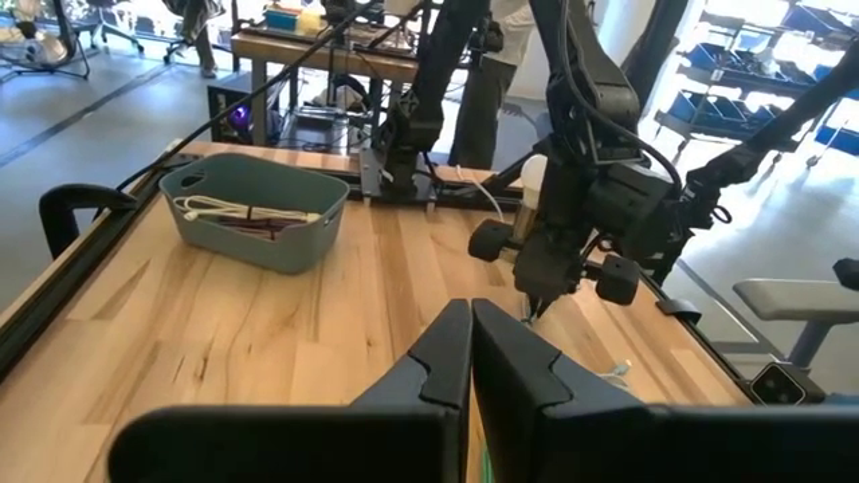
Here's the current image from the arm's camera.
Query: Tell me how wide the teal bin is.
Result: About 22 centimetres.
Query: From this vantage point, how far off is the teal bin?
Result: About 61 centimetres.
